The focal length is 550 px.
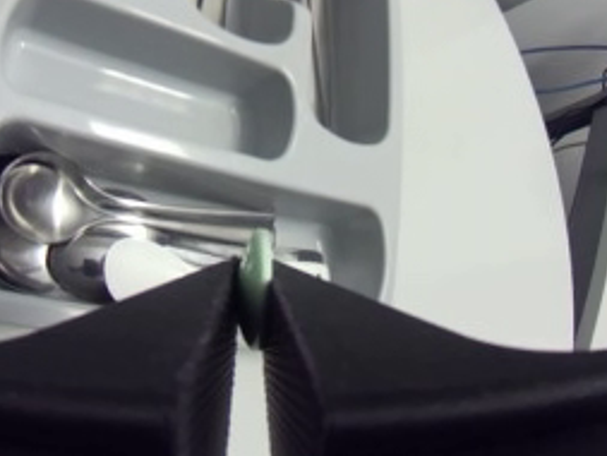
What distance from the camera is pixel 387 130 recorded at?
27.1 cm

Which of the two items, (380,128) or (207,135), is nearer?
(207,135)

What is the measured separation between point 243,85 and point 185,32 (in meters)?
0.043

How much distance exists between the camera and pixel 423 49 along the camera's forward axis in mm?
387

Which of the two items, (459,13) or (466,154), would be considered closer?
(466,154)

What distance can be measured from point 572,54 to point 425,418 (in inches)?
44.51

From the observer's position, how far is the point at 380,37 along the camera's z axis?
285mm

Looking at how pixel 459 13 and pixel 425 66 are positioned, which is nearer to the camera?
pixel 425 66

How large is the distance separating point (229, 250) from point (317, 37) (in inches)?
5.66

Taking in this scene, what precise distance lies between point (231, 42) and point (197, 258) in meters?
0.091

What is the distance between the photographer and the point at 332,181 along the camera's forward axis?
0.245 m

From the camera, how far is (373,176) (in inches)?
10.31

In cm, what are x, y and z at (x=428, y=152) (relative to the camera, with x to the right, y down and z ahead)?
(8.6, -5.0, 36.6)

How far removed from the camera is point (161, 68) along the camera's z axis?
22.0cm

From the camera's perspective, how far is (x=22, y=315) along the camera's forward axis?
0.520ft

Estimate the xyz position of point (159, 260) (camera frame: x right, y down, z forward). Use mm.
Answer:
(-54, 13, 203)

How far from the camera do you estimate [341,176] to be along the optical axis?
249 millimetres
